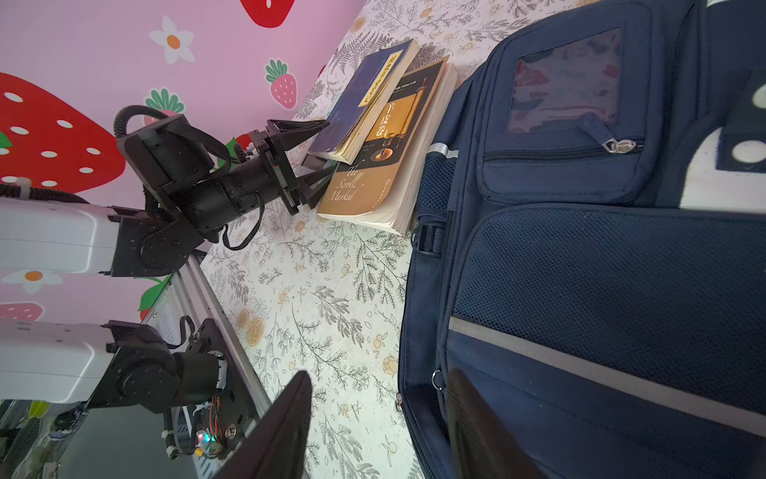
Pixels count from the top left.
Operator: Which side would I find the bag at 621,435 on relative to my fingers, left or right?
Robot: Right
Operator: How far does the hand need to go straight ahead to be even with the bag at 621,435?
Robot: Approximately 17 millimetres
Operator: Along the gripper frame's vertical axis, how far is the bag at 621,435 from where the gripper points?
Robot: 62 millimetres down
